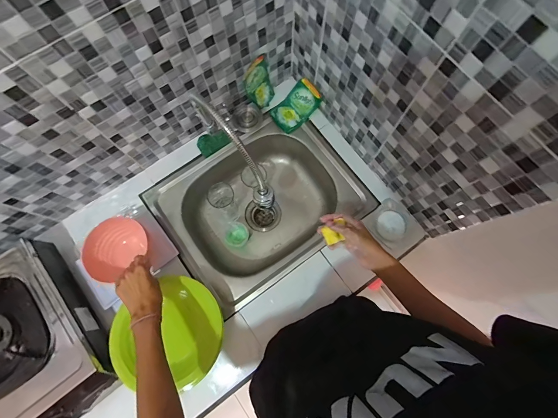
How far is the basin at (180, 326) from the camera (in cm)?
62.5
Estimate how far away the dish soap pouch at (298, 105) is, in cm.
81.2
